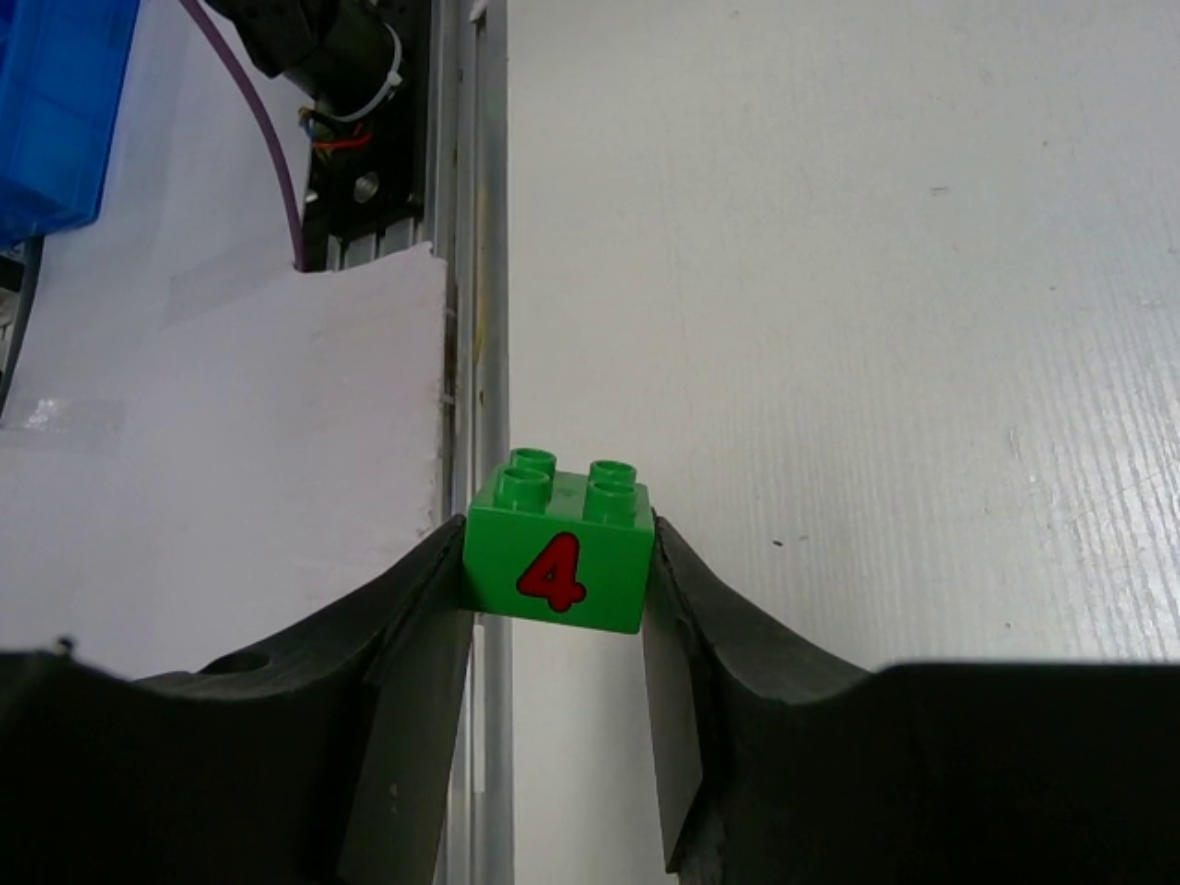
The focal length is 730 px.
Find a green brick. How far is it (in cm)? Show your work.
Location: (563, 535)
Opposite edges: (467, 525), (651, 551)
Span in pixels = √((651 - 467)² + (551 - 525)²) = 186 px
True span ≈ 3.1 cm
Depth = focal length × true span / span in pixels = 730 × 3.1 / 186 = 12.2 cm
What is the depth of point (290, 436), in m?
0.431
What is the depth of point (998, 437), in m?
0.249
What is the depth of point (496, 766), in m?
0.316
